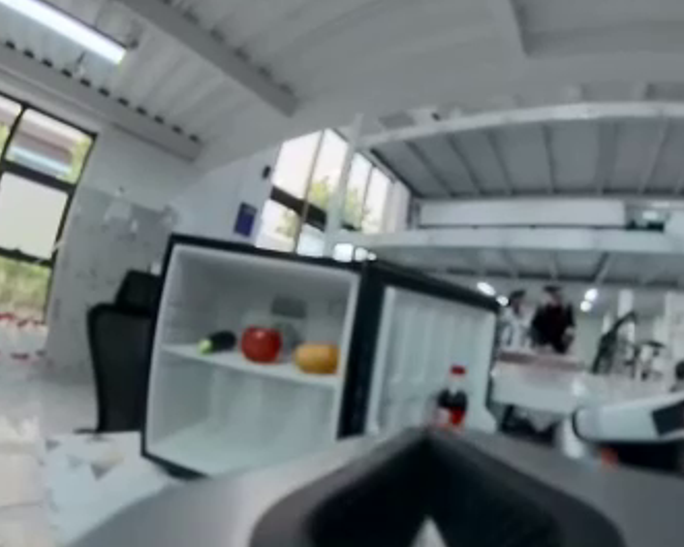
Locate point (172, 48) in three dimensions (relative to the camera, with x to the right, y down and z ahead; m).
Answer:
(-1.451, -1.768, 2.160)

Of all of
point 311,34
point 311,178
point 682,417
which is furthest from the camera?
point 311,178

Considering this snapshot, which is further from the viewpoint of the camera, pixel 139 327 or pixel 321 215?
pixel 321 215

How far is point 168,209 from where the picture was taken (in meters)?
3.408

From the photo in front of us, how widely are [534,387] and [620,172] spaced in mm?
934

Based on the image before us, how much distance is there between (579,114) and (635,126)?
0.202 metres

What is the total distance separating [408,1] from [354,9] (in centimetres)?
33.8

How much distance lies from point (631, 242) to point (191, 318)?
1.060 m

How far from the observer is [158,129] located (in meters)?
3.394

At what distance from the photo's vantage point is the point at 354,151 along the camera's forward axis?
4.091 ft

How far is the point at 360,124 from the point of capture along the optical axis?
1258mm

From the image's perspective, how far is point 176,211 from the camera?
12.004ft

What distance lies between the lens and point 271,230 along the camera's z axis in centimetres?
493.1

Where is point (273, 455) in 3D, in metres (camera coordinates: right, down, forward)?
(-0.172, 0.415, 0.676)

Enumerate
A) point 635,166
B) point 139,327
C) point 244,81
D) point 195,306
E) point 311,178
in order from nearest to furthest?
1. point 195,306
2. point 635,166
3. point 139,327
4. point 244,81
5. point 311,178

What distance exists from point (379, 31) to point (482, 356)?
2049 mm

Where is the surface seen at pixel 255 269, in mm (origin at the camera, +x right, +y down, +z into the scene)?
(-177, -8, 646)

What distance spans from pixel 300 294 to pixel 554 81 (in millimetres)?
1789

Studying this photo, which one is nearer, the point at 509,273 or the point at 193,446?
the point at 193,446

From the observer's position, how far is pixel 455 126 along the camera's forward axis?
3.146 ft

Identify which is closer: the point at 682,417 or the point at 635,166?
the point at 682,417

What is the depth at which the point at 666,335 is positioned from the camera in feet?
10.173

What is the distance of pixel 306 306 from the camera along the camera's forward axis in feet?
2.491
